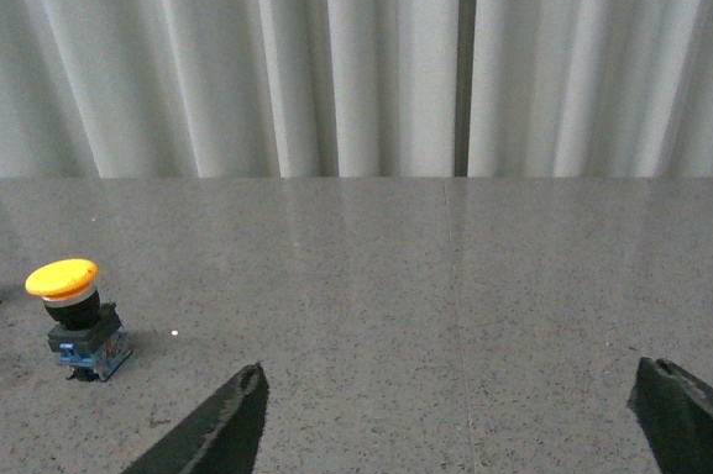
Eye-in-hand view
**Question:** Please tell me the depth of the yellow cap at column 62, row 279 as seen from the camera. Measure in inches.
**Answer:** It's 11.7 in away.

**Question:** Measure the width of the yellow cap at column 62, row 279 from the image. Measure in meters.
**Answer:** My estimate is 0.037 m.

